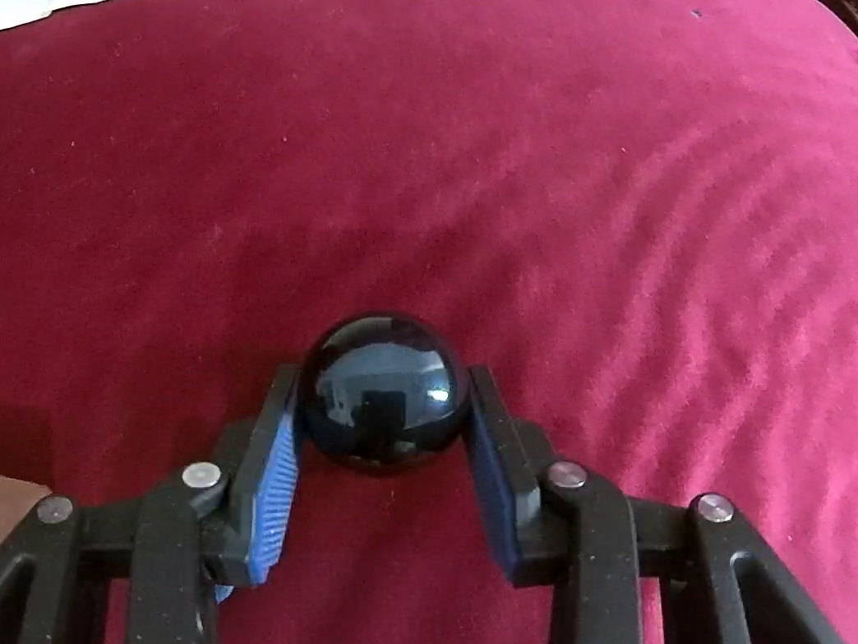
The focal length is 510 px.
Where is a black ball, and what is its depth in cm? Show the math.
Position in the image: (383, 388)
Edges: (298, 391), (468, 391)
Apparent span = 468 - 298 = 170 px
Physical span ~ 3.6 cm
Distance = focal length * physical span / apparent span = 510 * 3.6 / 170 = 10.8 cm
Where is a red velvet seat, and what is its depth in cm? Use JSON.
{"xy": [49, 251], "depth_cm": 17.2}
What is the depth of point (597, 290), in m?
0.163
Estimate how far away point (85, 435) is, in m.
0.141
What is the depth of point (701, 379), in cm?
14.8
